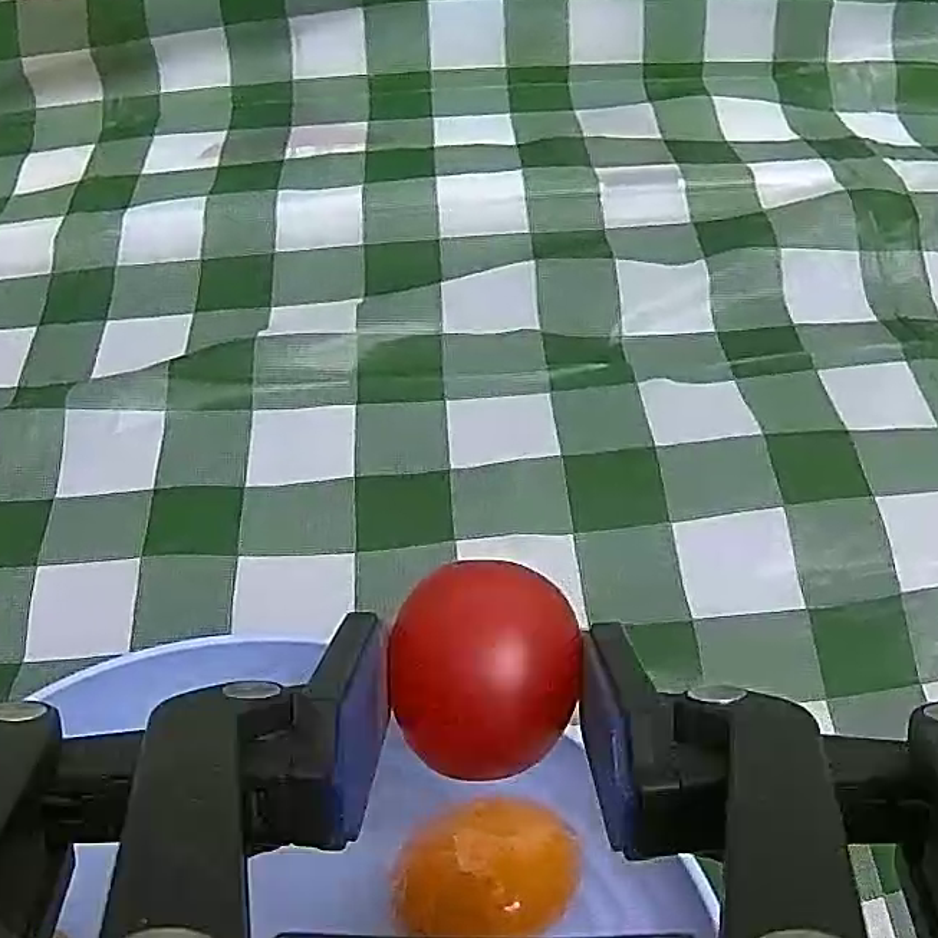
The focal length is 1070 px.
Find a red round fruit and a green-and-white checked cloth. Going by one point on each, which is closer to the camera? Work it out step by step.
Red round fruit: at (483, 658), depth ~ 13.2 cm
Green-and-white checked cloth: at (835, 49), depth ~ 46.4 cm
Depths: 13.2 < 46.4
Answer: red round fruit
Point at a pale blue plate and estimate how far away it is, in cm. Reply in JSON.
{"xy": [299, 891], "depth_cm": 22.2}
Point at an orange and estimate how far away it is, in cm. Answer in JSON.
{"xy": [491, 865], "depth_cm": 20.0}
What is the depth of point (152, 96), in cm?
45.0
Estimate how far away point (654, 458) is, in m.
0.31
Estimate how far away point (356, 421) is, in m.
0.33
